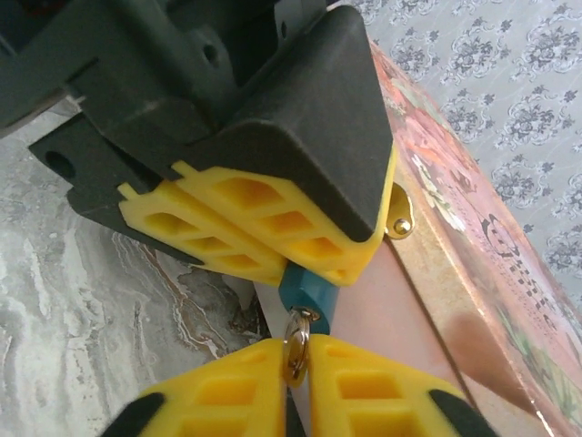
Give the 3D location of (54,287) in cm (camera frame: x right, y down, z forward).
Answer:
(-9.4, 2.7, 13.9)

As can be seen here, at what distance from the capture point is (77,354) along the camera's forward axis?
132 mm

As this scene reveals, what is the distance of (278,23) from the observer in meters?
0.061

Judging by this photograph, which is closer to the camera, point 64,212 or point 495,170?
point 64,212

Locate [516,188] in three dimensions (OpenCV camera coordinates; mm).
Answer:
(308, -41, 484)

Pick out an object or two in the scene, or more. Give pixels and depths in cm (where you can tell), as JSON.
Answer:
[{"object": "table", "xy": [83, 301], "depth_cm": 14.3}, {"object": "key", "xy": [297, 329], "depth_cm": 9.0}, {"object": "padlock", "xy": [306, 289], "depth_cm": 9.0}, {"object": "pink box", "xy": [473, 274]}]

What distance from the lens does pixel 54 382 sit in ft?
0.407

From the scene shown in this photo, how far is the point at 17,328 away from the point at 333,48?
141 mm

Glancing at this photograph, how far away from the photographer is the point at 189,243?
3.36 inches

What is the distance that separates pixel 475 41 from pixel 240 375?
53.6 cm

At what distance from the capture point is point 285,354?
84mm

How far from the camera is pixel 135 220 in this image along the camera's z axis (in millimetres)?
75

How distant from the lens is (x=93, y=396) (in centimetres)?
12.8

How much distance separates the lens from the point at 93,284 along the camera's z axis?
0.148 metres

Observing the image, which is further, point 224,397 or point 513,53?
point 513,53

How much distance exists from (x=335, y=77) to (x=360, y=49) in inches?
0.86

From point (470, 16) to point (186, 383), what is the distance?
551 millimetres

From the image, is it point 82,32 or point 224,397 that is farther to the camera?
point 224,397
